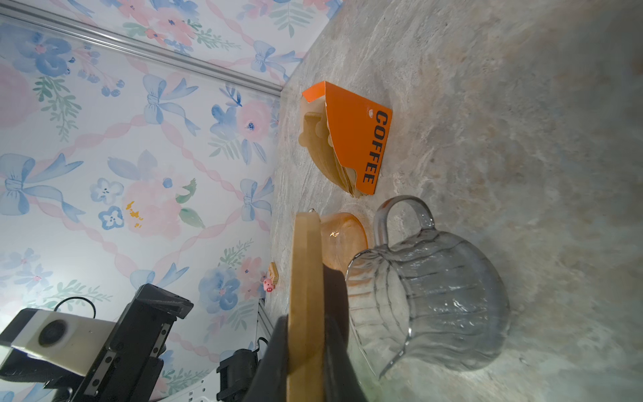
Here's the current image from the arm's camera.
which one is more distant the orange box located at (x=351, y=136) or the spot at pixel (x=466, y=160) It's the orange box located at (x=351, y=136).
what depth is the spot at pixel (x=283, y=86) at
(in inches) The spot at pixel (x=283, y=86) sits about 33in away.
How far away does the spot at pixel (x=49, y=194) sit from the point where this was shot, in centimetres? Approximately 59cm.
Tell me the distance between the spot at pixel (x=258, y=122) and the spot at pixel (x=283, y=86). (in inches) Approximately 6in.
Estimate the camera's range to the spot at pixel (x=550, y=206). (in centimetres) It's 16cm away.
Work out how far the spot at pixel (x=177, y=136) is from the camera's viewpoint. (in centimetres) The camera is 72cm from the spot at pixel (x=177, y=136).
